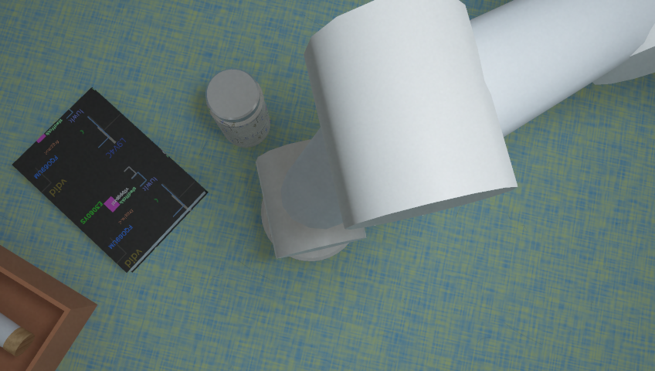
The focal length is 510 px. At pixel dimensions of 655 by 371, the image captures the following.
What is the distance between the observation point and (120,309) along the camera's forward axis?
657 mm

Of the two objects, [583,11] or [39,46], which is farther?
[39,46]

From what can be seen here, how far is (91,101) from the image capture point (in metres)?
0.677

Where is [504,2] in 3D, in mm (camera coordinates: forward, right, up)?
(743, 260, 268)

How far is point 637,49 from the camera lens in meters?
0.360

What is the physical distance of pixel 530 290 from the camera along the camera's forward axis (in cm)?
67.9

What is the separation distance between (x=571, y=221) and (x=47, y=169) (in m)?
0.705

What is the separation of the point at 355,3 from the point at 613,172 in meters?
0.436

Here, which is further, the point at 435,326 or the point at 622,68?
the point at 435,326

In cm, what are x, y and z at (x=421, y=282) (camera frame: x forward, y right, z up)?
(67.5, 12.5, -12.9)

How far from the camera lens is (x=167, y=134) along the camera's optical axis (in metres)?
0.696

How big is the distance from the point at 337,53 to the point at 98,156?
506mm

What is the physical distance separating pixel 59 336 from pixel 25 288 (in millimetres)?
105

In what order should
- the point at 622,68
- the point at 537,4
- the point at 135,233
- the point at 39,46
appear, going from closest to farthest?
the point at 537,4
the point at 622,68
the point at 135,233
the point at 39,46

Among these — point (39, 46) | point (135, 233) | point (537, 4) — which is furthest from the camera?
point (39, 46)

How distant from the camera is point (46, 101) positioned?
2.289 feet

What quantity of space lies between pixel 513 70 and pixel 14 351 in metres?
0.629

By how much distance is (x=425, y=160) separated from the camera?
9.53 inches

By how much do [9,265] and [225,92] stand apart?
336 millimetres

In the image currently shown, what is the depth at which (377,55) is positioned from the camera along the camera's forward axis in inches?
9.94

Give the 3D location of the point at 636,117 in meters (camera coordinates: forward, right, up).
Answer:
(0.722, 0.440, 0.097)

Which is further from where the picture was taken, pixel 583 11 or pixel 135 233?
pixel 135 233

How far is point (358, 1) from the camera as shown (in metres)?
0.736
